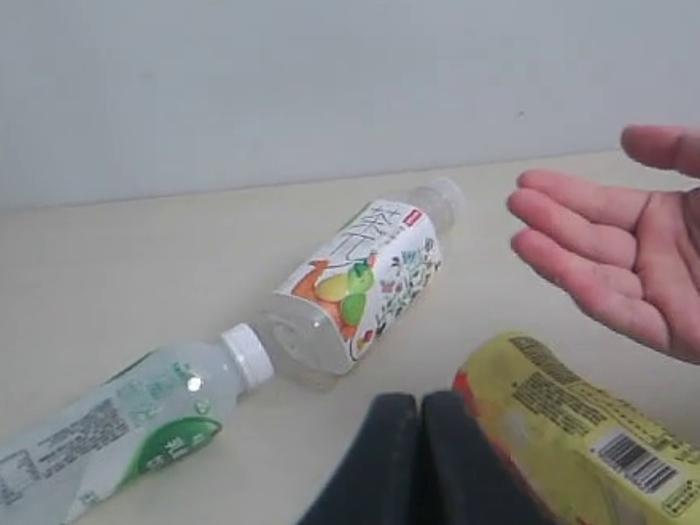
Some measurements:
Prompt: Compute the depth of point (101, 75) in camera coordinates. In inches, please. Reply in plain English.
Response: Point (101, 75) sits about 28.6 in away.

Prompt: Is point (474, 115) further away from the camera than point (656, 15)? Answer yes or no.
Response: Yes.

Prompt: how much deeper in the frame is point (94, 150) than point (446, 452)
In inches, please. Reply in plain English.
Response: Roughly 27.2 in farther from the camera.

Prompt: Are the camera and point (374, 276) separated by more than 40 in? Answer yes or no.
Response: No.

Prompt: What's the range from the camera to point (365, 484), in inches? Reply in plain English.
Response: Approximately 3.5 in.

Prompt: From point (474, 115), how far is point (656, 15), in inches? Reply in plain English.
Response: approx 6.4 in

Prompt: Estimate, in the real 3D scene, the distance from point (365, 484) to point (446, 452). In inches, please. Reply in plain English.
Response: They're about 0.5 in apart.

